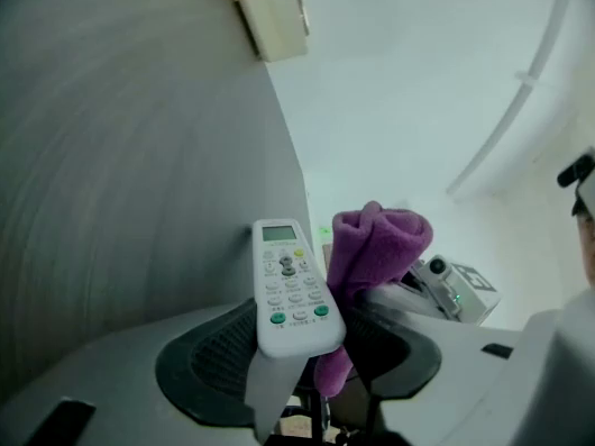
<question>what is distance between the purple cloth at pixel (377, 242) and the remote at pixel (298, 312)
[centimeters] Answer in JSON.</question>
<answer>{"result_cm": 5.6}</answer>
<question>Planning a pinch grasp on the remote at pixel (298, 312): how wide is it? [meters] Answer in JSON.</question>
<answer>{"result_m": 0.043}</answer>
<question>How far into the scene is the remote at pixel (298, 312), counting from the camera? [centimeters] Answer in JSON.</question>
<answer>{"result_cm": 8.5}</answer>
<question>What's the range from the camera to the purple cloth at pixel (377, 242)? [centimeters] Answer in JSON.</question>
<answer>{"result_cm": 7.6}</answer>
